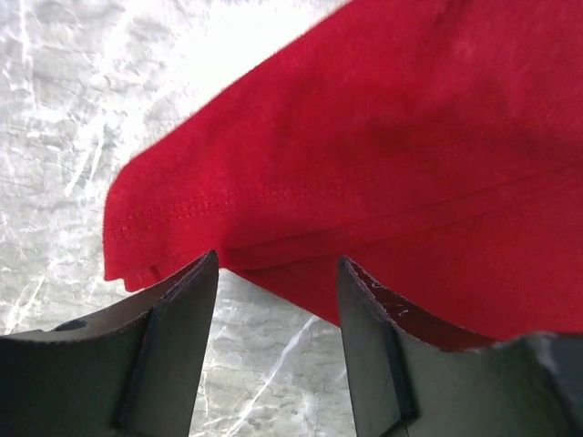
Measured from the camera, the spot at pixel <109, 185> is 16.6 centimeters away.
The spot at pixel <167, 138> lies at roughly 14.9 centimeters from the camera.
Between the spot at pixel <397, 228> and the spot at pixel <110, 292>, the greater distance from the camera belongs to the spot at pixel <110, 292>.
